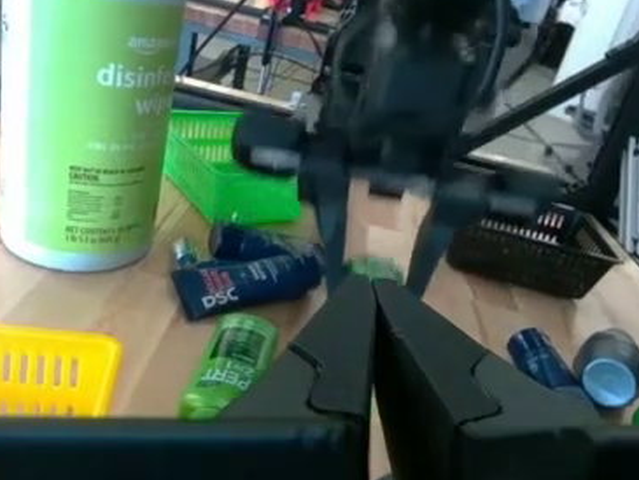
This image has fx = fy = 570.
What lateral and vertical jog brings the TCP onto the line toward the green bottle at [237, 358]? Measure in cm. -> left by 5.5 and down by 12.9
How much lateral travel brings the tool tip in line with the green basket at [237, 197]? Measure in cm. -> left by 8.0
How far ahead of the fingertips is the green bottle at [237, 358], measured along the gripper's pointing direction? Measure in cm. -> 17.5
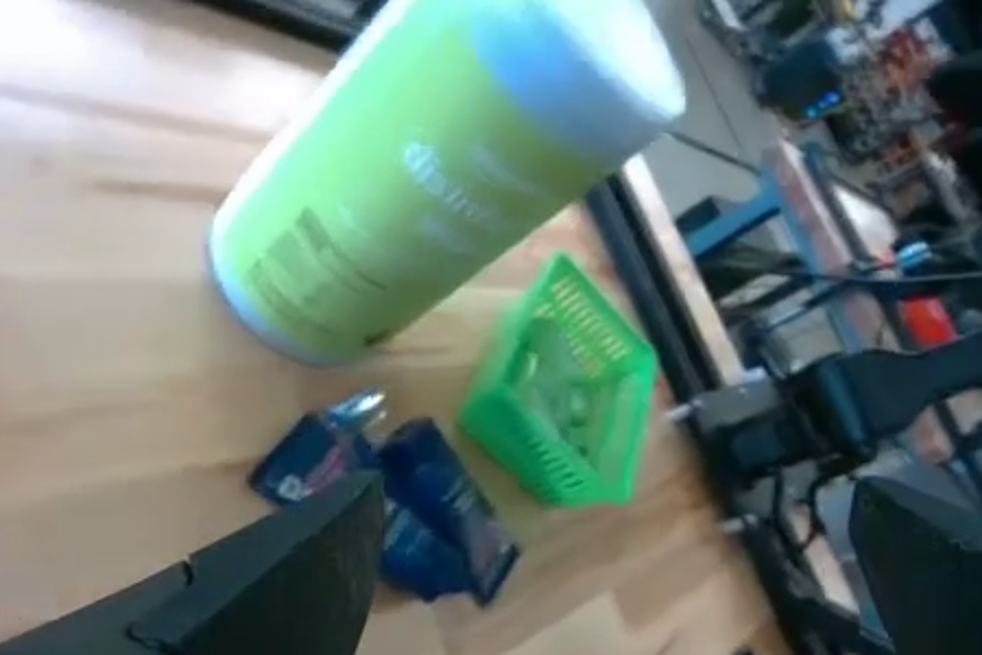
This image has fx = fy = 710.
How much lateral travel brings the tool tip in line with the green basket at [529, 429]? Measure in cm. -> left by 2.3
How far ahead of the fingertips is the green basket at [529, 429], measured along the gripper's pointing direction? Measure in cm. -> 27.7
